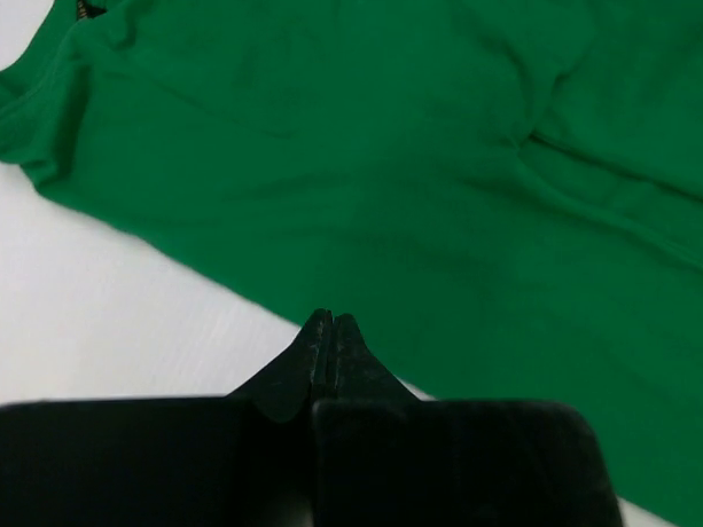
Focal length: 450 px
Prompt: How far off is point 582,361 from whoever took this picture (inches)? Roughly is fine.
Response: 8

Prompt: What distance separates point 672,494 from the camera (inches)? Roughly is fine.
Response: 8

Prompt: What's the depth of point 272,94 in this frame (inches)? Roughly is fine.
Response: 8

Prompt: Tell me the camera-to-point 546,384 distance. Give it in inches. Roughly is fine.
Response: 8

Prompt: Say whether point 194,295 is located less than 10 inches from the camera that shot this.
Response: Yes.

